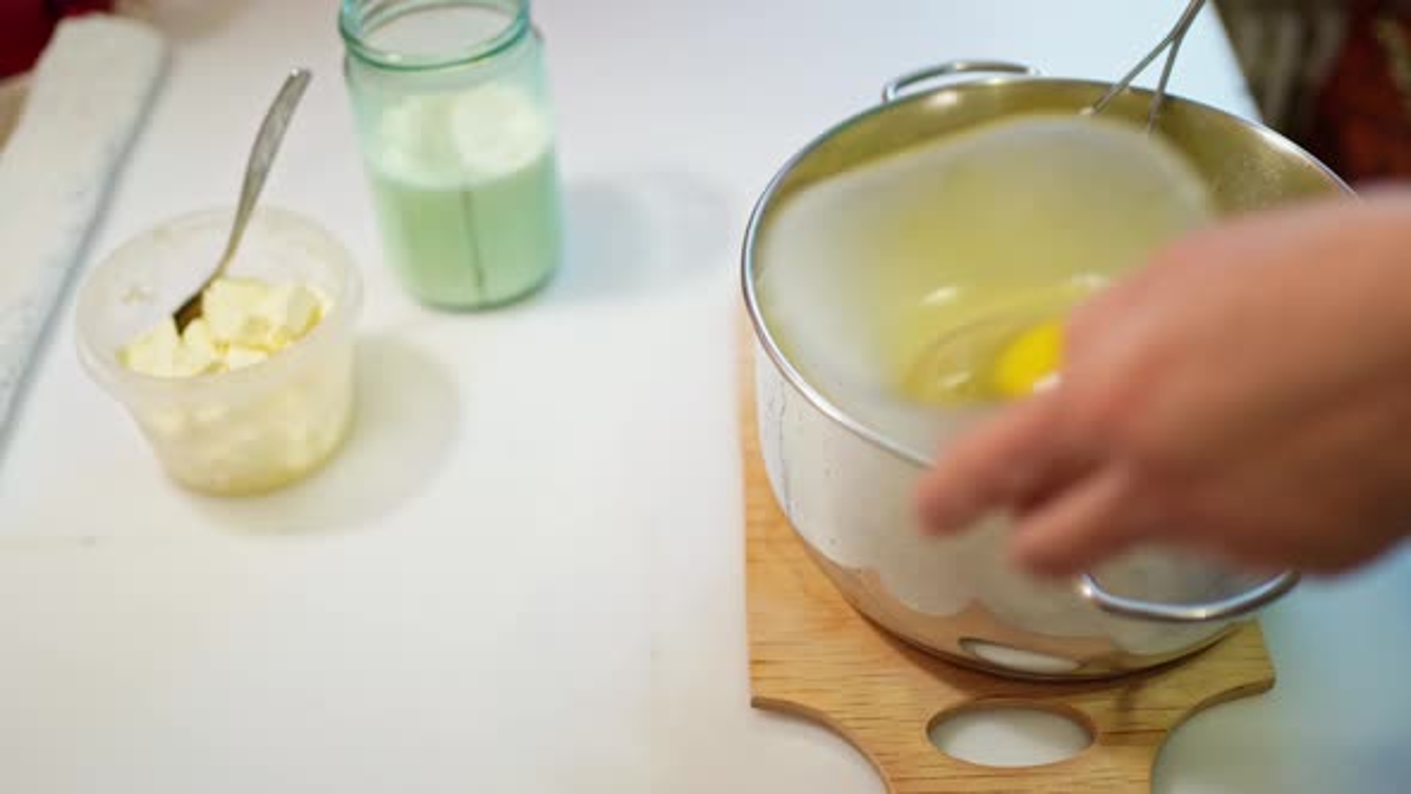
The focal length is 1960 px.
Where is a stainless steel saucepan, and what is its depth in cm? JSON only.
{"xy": [883, 469], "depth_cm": 66.4}
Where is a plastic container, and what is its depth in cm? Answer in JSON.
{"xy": [233, 402], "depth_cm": 78.5}
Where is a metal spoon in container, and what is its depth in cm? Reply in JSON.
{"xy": [252, 182], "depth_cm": 85.2}
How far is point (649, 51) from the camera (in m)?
1.064
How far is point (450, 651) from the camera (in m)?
0.764
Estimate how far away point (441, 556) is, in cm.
79.8
